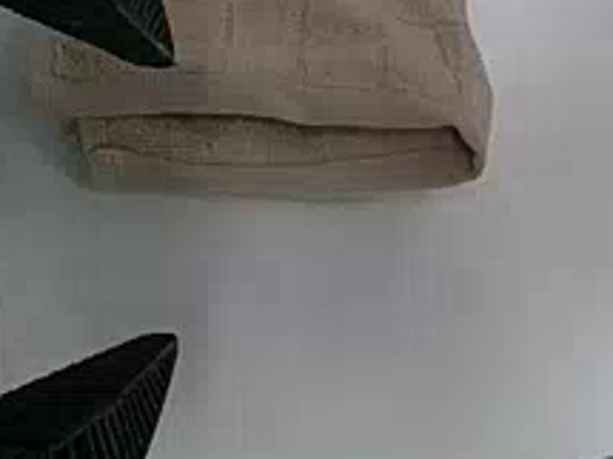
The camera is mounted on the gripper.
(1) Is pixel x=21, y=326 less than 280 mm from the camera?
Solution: yes
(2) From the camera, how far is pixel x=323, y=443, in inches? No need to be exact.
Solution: 9 in
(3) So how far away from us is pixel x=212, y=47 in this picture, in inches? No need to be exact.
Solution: 10 in
